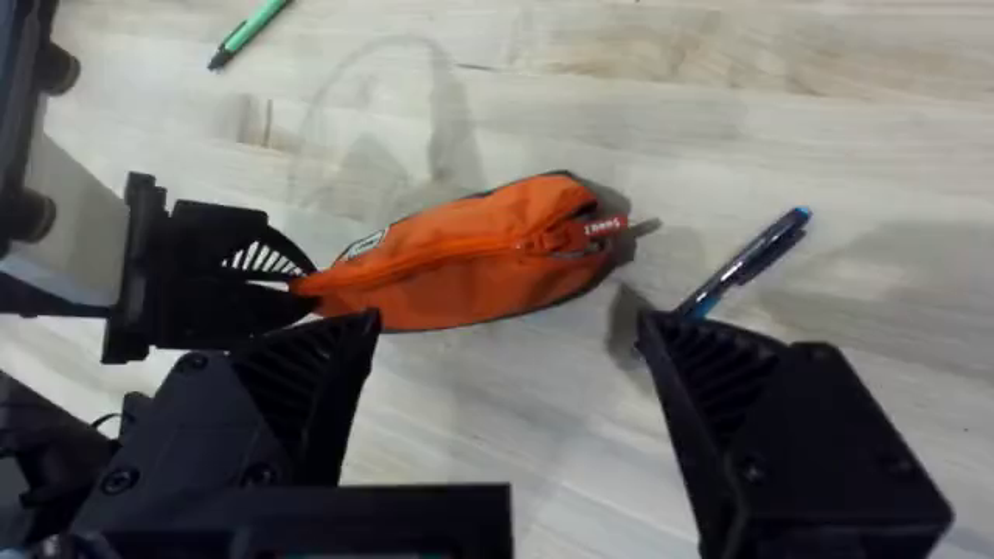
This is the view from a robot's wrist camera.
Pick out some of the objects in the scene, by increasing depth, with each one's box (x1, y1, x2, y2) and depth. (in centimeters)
- blue pen: [674, 207, 812, 318], 32.8 cm
- green pen: [208, 0, 294, 71], 52.7 cm

